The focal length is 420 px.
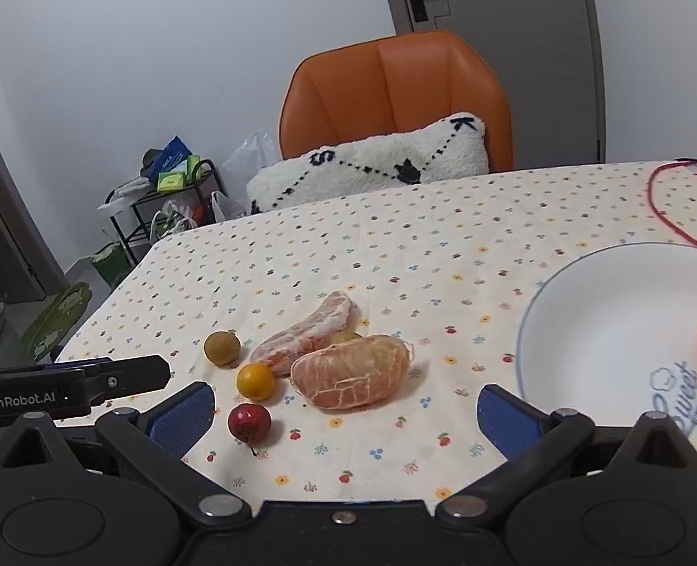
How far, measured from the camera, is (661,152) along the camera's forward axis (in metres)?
1.091

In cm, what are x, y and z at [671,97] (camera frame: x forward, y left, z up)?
(92.5, -103.4, 59.6)

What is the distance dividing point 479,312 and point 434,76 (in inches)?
26.97

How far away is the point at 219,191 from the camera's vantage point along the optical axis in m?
1.883

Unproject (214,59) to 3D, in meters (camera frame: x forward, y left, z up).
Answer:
(1.653, 0.615, 1.037)

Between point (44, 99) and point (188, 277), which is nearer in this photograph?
point (188, 277)

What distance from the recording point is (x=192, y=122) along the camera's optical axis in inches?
72.95

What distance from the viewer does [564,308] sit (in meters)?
0.224

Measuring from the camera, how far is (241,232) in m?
0.498

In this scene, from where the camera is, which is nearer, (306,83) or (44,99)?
(306,83)

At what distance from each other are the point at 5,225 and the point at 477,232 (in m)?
3.043

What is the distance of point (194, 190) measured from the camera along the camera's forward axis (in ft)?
6.132

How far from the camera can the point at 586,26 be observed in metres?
1.306

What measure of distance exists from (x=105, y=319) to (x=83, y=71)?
2119mm

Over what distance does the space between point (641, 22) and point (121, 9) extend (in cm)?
225.0

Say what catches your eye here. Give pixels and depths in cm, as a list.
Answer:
- black rack (165, 198): 192.6 cm

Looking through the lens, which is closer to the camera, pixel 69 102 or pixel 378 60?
pixel 378 60

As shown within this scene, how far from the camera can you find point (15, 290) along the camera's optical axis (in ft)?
7.998
